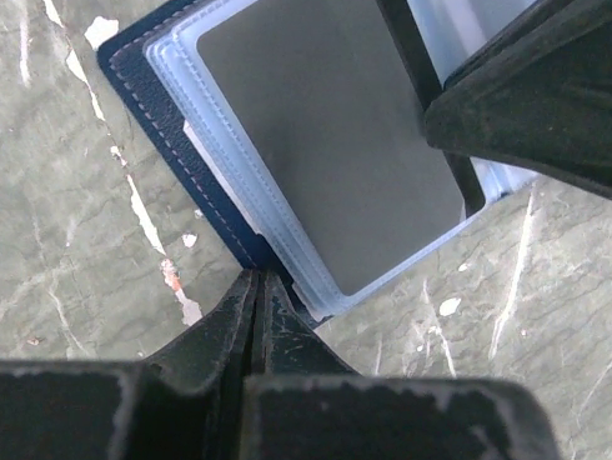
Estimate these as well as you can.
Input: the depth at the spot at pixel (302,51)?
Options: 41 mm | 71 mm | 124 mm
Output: 124 mm
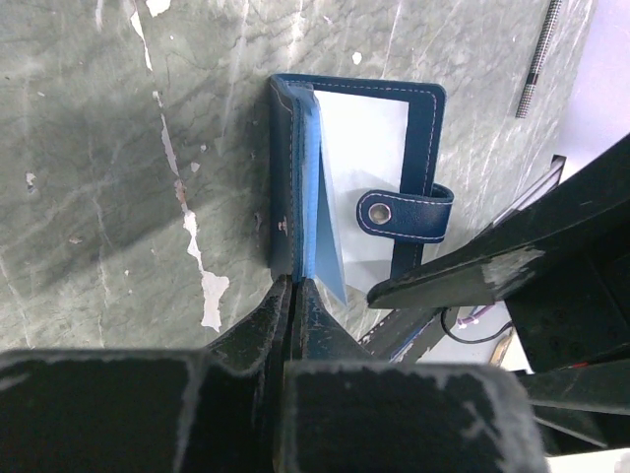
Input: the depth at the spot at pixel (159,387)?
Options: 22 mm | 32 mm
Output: 32 mm
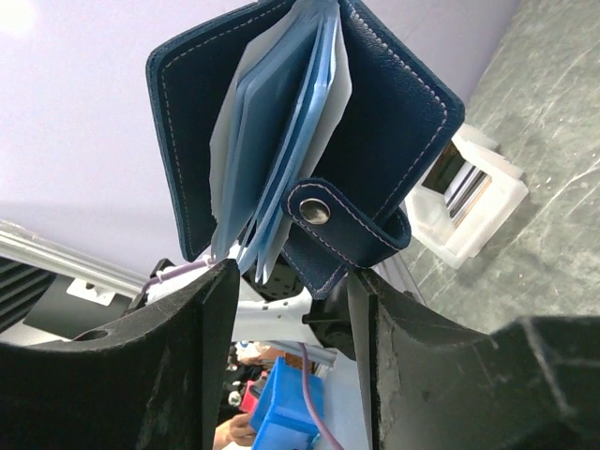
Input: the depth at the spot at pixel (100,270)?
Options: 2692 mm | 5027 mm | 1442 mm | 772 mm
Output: 772 mm
